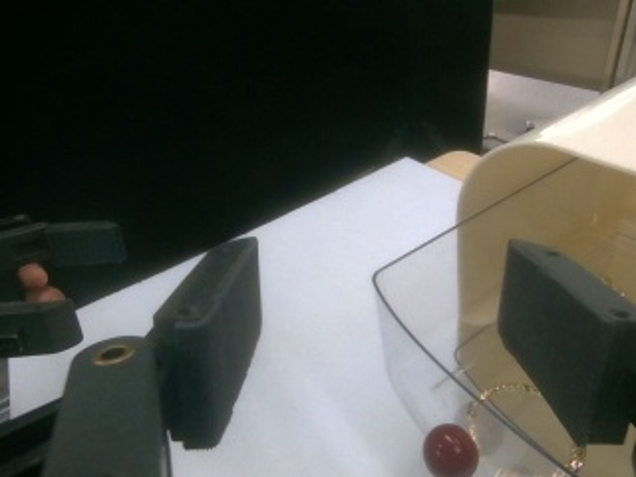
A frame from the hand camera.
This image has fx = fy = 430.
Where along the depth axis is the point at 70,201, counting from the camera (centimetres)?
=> 88.4
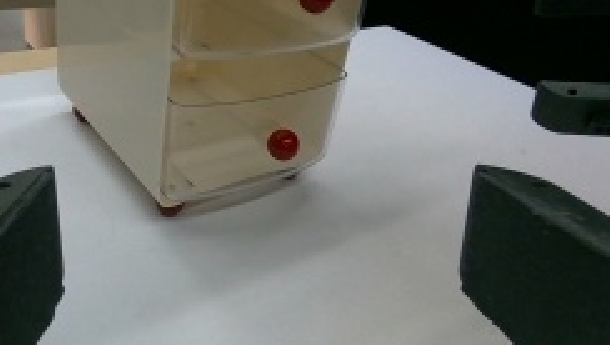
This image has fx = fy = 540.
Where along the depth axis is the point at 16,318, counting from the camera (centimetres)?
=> 7.5
